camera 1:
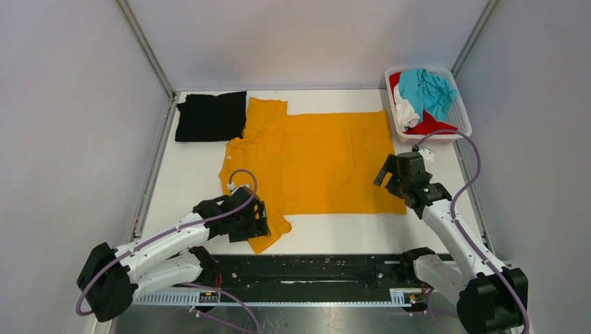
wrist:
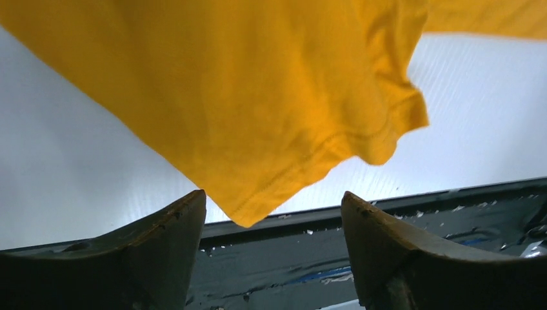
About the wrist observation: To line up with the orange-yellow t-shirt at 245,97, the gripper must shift left.
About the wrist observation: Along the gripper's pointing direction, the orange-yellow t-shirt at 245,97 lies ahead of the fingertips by 41 millimeters.
